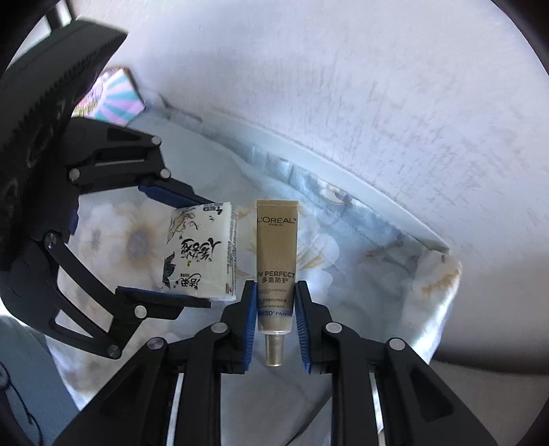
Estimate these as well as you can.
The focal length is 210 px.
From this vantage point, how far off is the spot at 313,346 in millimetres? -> 68 mm.
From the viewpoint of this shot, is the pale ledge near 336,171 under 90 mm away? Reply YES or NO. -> NO.
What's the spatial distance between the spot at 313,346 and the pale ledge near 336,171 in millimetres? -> 138 mm.
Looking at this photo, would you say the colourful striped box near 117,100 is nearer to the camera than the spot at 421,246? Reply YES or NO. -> NO.
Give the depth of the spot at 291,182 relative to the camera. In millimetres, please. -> 200 mm.
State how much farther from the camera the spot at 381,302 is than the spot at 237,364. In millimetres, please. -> 86 mm.
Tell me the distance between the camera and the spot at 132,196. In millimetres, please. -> 231 mm.
